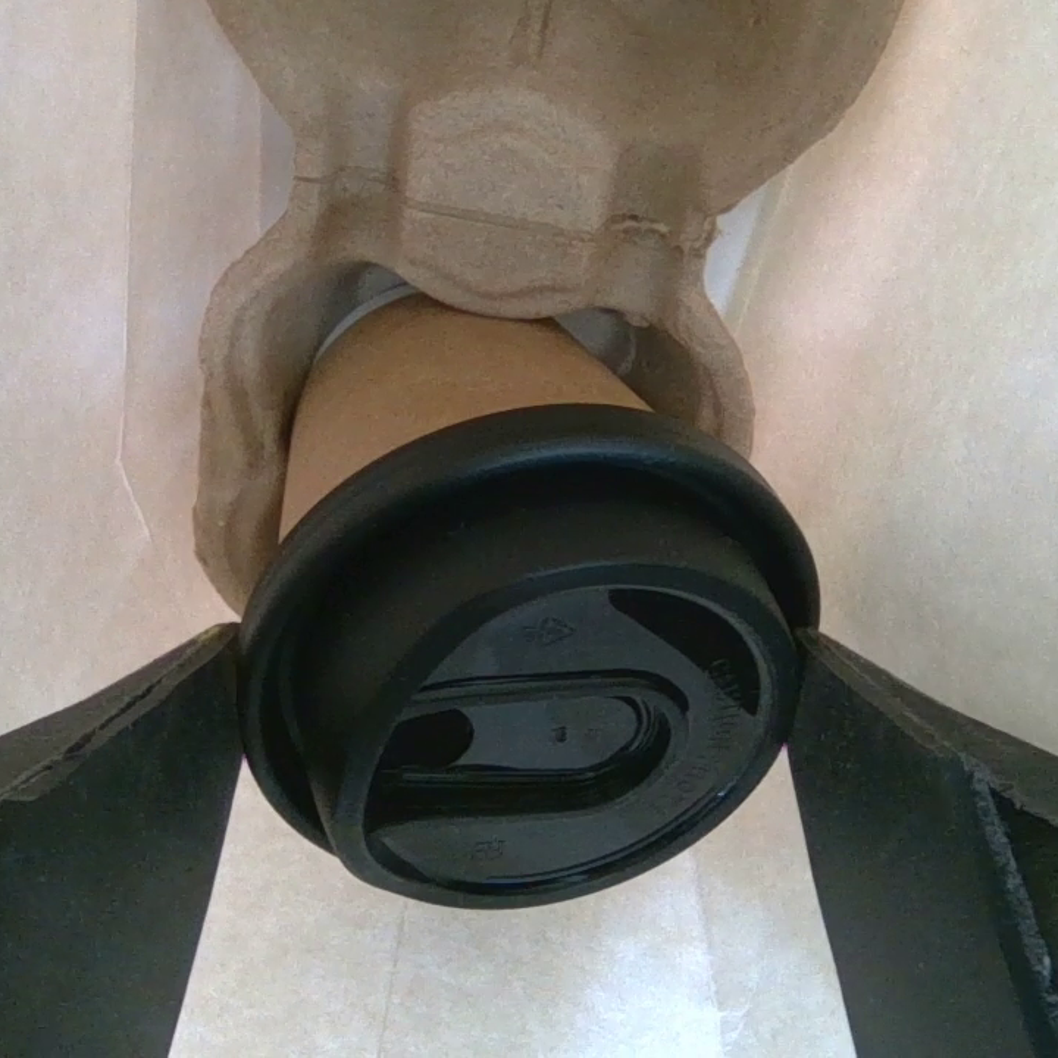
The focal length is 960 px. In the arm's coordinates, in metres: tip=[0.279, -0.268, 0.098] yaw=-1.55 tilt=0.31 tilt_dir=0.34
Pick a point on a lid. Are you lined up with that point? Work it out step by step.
Lid: pixel (540, 706)
Spot straight below the gripper: (517, 659)
Gap right in the image: about 0.005 m
Gap up in the image: about 0.006 m, ignoring height (the point only appears below the landing spot because of the viewpoint)
Image right, in the arm's axes = (cos(yaw), sin(yaw)) = (cos(-1.55), sin(-1.55)) = (0.021, -1.000)
Image up, in the arm's axes = (-sin(yaw), cos(yaw)) = (1.000, 0.021)
Move = gap right * image right + gap up * image up = 0.005 * (0.021, -1.000) + 0.006 * (1.000, 0.021) = (0.006, -0.005) m
Goal = tip + move = (0.279, -0.268) + (0.006, -0.005) = (0.285, -0.273) m
Length of the move = sqrt(0.006^2 + (-0.005)^2) = 0.008 m
Lined up (within 0.02 m)? 0.008 < 0.02, so yes
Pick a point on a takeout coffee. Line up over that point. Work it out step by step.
Takeout coffee: pixel (451, 397)
Spot straight below the gripper: (517, 659)
Gap right in the image: about -0.011 m
Gap up in the image: about 0.037 m
Image right, in the arm's axes = (cos(yaw), sin(yaw)) = (cos(-1.55), sin(-1.55)) = (0.021, -1.000)
Image up, in the arm's axes = (-sin(yaw), cos(yaw)) = (1.000, 0.021)
Move = gap right * image right + gap up * image up = -0.011 * (0.021, -1.000) + 0.037 * (1.000, 0.021) = (0.037, 0.012) m
Goal = tip + move = (0.279, -0.268) + (0.037, 0.012) = (0.316, -0.256) m
Length of the move = sqrt(0.037^2 + 0.012^2) = 0.039 m
Lined up before the move (within 0.02 m)? 0.039 >= 0.02, so no
